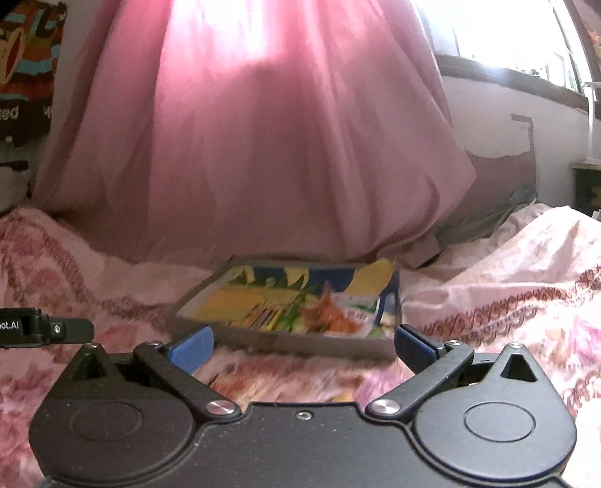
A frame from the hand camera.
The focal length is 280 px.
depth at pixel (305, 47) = 19.7 inches
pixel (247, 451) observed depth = 1.7 inches
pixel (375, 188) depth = 22.5 inches
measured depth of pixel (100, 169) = 28.2 inches
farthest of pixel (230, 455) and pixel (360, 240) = pixel (360, 240)
